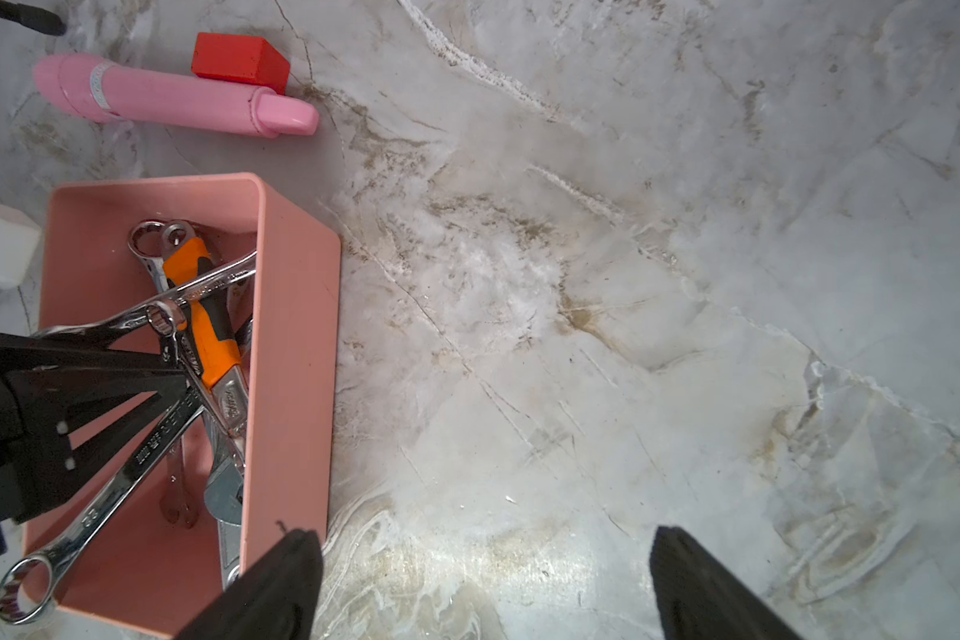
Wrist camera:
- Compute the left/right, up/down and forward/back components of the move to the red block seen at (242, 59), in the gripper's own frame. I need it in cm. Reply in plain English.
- Move the gripper 17.5cm to the left, 11.7cm up and 26.3cm forward.
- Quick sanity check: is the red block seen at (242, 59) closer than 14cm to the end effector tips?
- nope
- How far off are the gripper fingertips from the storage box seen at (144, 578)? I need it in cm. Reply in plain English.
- It's 27.9cm.
